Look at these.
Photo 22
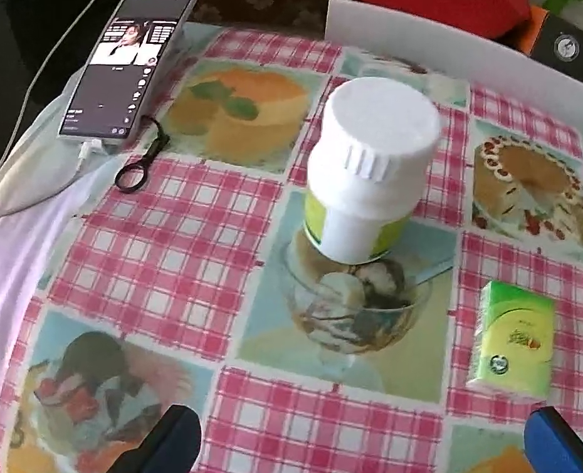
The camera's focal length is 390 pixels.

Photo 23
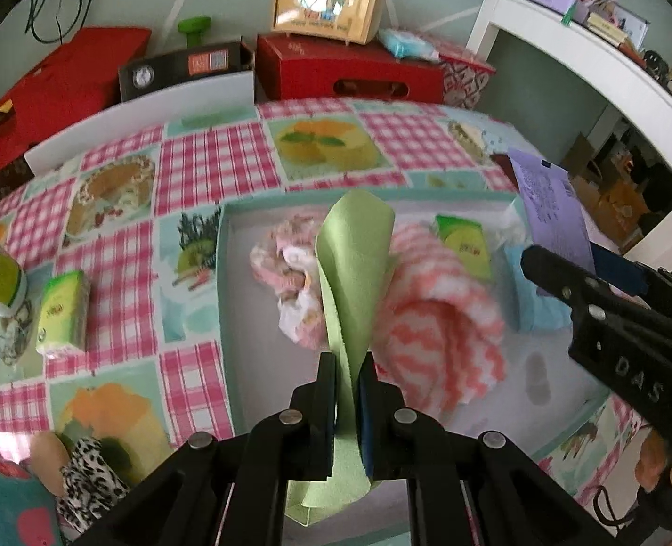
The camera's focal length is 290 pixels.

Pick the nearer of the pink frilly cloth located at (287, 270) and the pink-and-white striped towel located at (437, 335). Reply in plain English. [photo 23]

The pink-and-white striped towel is nearer the lens.

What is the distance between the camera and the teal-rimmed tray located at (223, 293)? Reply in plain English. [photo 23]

Depth: 166 millimetres.

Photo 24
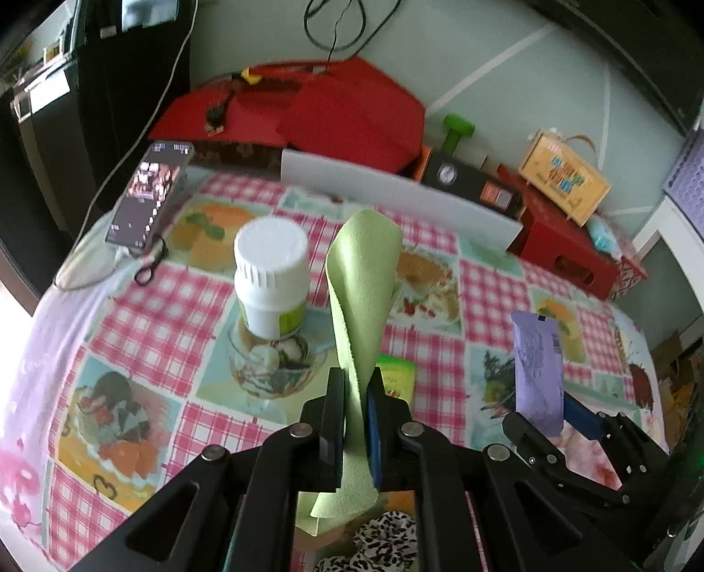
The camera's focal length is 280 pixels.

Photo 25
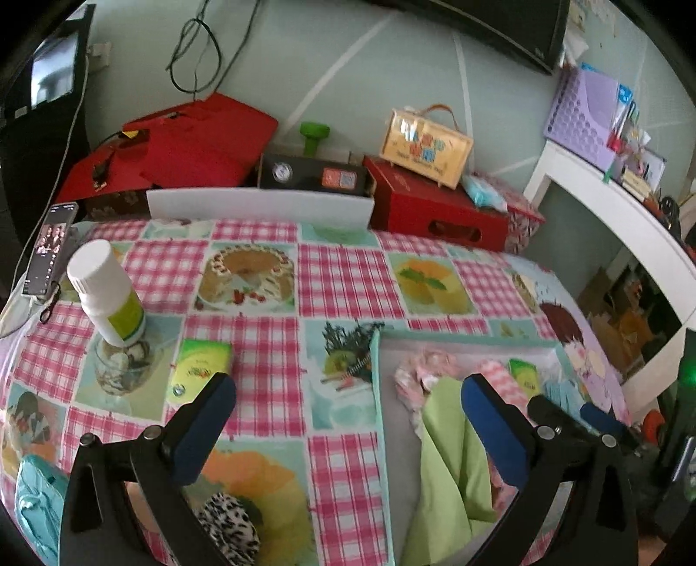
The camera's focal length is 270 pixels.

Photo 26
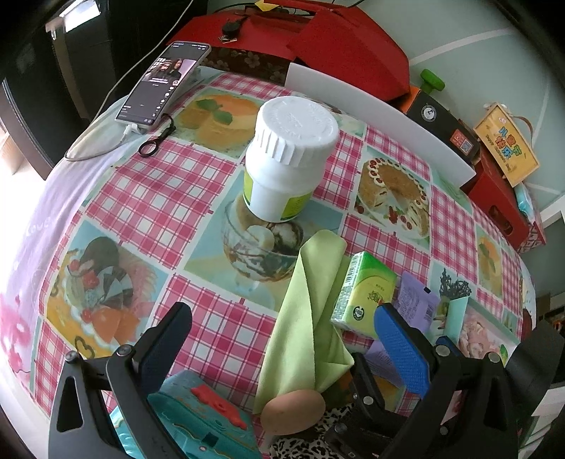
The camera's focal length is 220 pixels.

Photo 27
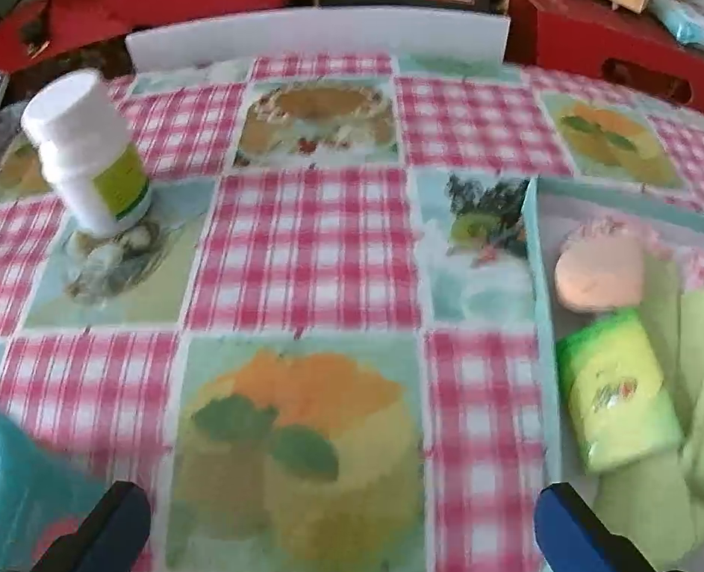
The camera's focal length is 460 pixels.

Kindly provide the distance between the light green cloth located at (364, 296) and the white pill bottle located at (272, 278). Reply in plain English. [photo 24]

Around 70 millimetres.

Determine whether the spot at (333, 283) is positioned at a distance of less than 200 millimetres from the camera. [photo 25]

No

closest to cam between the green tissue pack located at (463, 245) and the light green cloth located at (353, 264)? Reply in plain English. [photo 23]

Going with the light green cloth.

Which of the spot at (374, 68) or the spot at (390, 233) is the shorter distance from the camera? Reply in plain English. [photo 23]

The spot at (390, 233), by the look of it.

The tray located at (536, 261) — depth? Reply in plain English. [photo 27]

223 millimetres from the camera.

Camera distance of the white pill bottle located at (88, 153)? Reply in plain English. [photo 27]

218 millimetres, roughly.

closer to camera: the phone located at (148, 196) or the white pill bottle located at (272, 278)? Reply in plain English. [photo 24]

The white pill bottle is the nearer one.

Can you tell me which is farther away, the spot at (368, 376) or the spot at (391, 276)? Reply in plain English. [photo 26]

The spot at (391, 276) lies farther out.

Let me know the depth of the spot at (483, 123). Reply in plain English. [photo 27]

Depth: 328 millimetres.

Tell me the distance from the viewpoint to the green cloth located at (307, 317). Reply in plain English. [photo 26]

The camera is 153 millimetres from the green cloth located at (307, 317).

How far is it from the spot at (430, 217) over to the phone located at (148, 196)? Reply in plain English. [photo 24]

~403 millimetres

